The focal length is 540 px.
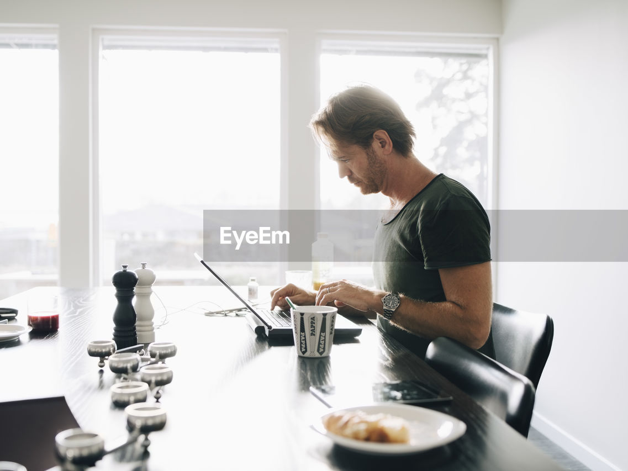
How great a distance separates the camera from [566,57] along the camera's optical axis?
8.76 ft

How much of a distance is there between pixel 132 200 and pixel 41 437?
8.63 feet

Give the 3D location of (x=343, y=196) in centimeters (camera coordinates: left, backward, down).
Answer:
(-19, -345, -25)

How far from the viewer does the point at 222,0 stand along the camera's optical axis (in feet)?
10.7

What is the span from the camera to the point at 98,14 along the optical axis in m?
3.20

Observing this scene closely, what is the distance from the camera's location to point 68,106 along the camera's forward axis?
322cm

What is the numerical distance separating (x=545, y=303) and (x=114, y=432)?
2.61 meters

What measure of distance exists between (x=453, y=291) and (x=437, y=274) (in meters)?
0.12

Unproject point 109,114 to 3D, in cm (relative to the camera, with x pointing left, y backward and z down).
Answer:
(127, -335, -75)

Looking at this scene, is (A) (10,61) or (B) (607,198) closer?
(B) (607,198)

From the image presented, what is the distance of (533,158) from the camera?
9.91 feet

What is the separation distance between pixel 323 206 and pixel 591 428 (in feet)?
6.15

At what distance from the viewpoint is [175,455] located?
25.6 inches

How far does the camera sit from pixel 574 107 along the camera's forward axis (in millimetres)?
2609

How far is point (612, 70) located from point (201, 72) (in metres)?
2.27

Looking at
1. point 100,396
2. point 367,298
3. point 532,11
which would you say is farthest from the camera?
point 532,11

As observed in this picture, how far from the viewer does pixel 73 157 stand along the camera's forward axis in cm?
323

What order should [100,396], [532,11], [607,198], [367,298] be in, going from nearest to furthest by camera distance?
[100,396]
[367,298]
[607,198]
[532,11]

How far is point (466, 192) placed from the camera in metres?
1.45

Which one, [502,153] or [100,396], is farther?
[502,153]

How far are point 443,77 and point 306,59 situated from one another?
35.7 inches

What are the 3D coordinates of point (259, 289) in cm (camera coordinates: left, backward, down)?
(24, -239, 24)

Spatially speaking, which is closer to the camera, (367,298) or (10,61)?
(367,298)
